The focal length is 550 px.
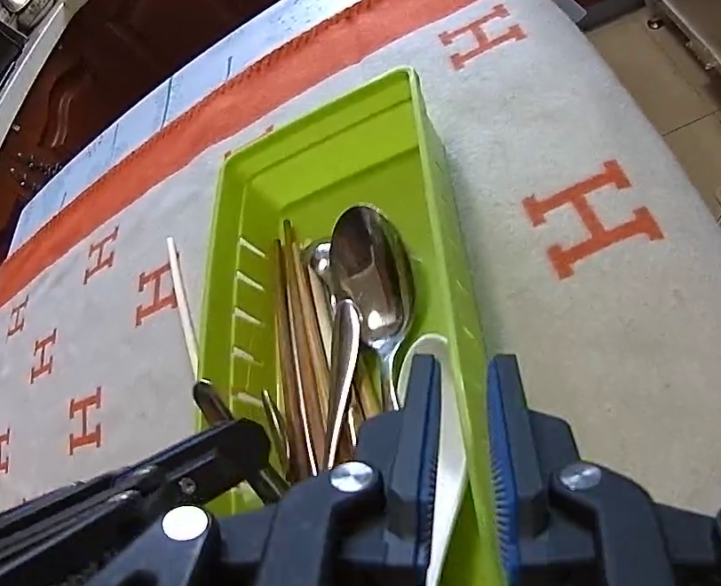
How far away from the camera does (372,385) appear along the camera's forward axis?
0.728ft

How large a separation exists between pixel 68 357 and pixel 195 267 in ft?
0.523

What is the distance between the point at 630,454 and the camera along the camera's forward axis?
0.162 m

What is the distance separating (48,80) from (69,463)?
2.627ft

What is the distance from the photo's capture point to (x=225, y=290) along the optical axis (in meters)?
0.253

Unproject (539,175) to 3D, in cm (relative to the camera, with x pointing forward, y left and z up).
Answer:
(22.8, -7.9, 5.2)

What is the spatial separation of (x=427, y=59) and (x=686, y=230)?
19.2cm

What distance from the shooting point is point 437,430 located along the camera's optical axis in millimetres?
95

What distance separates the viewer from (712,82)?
2.765ft

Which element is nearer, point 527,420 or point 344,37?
point 527,420

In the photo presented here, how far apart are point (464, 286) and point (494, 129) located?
0.099 meters

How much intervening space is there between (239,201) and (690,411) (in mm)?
235

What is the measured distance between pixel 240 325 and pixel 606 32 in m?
1.166

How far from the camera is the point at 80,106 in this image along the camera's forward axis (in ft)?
2.992

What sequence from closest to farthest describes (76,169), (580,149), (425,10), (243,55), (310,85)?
(580,149) → (425,10) → (310,85) → (243,55) → (76,169)

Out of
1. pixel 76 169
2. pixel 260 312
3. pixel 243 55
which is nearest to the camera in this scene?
pixel 260 312

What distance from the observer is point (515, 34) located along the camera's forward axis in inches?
10.85

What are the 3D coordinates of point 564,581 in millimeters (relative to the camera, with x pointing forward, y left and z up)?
(68, -27, -43)

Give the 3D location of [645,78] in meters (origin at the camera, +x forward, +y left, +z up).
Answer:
(0.940, -0.577, 0.438)

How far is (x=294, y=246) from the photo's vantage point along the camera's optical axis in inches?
11.13

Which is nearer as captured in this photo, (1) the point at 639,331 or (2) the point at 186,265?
(1) the point at 639,331

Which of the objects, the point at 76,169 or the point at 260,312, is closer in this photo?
the point at 260,312

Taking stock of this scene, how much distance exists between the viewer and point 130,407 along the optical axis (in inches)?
12.72
